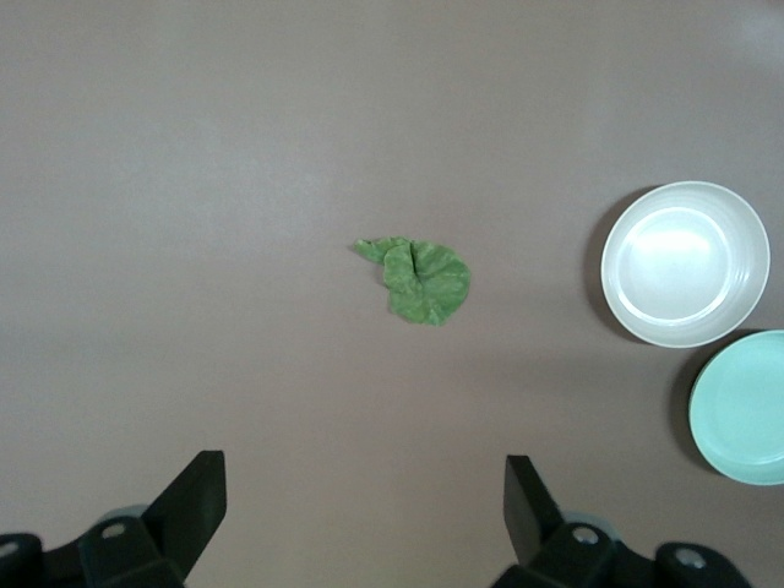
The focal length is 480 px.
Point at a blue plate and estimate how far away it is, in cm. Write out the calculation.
Location: (736, 409)
Endpoints: (736, 342), (736, 479)
Apparent size = 479 − 342 = 137 px
True size ≈ 18.0 cm
Distance = focal length × true size / apparent size = 480 × 18.0 / 137 = 63.1 cm
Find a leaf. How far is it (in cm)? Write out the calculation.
Location: (425, 276)
Endpoints: (405, 316), (415, 242)
Apparent size = √((415 − 405)² + (316 − 242)²) = 75 px
True size ≈ 9.2 cm
Distance = focal length × true size / apparent size = 480 × 9.2 / 75 = 58.9 cm
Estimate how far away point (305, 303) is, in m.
0.596
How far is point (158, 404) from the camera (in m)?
0.615
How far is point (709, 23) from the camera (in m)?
0.547
